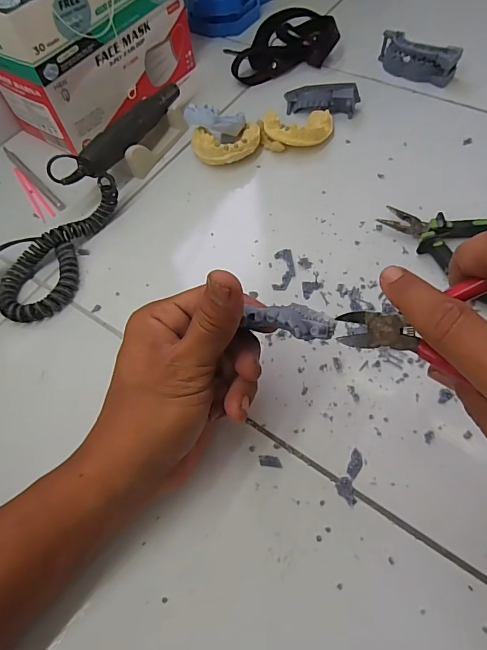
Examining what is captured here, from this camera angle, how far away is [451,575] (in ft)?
0.805

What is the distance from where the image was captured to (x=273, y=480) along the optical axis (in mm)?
277

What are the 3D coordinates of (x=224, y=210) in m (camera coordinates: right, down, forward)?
(-0.018, -0.110, 0.383)

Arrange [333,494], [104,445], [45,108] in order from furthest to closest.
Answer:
[45,108]
[333,494]
[104,445]

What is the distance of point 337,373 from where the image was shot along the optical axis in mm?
304

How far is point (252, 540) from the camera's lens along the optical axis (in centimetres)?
26.2

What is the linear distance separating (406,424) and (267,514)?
0.360 feet

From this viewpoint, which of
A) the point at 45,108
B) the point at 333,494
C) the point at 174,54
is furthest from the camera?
the point at 174,54

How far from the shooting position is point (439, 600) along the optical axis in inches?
9.49

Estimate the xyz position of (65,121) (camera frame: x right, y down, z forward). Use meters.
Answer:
(-0.176, -0.202, 0.393)

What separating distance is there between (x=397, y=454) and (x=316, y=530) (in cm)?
7.1

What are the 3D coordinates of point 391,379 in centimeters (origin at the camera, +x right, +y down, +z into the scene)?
(10.7, 3.8, 29.8)

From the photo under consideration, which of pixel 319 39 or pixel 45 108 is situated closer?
pixel 45 108

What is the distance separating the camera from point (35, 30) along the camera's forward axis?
1.047ft

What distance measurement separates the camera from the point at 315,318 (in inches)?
9.36

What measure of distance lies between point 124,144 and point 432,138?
0.307 metres

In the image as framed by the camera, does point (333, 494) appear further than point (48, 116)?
No

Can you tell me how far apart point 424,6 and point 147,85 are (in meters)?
0.551

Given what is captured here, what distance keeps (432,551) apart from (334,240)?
0.765 feet

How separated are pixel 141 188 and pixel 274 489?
12.02 inches

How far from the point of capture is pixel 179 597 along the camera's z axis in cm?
25.2

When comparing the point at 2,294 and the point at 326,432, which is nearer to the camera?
the point at 326,432

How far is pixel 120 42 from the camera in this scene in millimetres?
387
